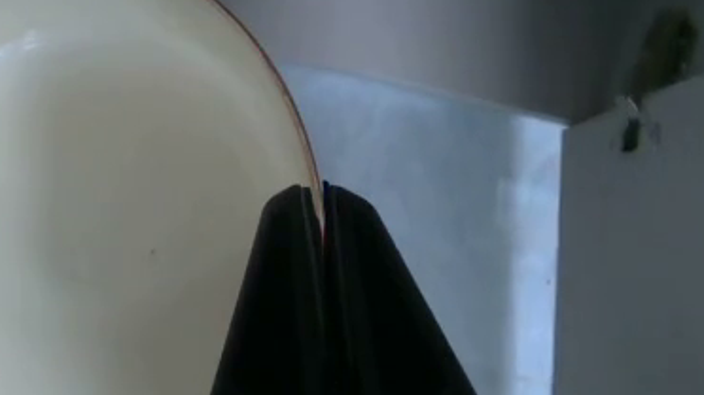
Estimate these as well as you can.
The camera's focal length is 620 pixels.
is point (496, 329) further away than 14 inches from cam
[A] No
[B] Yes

B

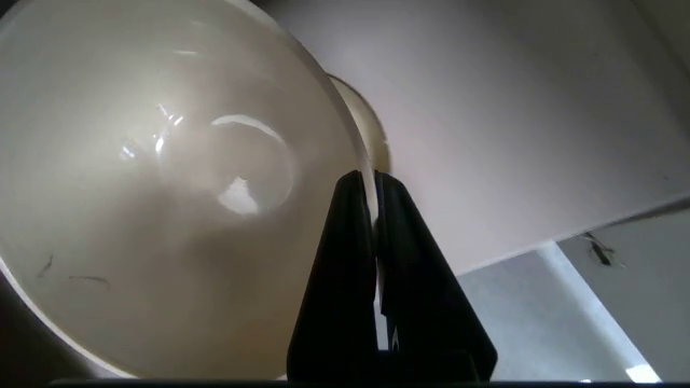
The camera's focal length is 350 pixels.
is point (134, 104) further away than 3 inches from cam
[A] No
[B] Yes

B

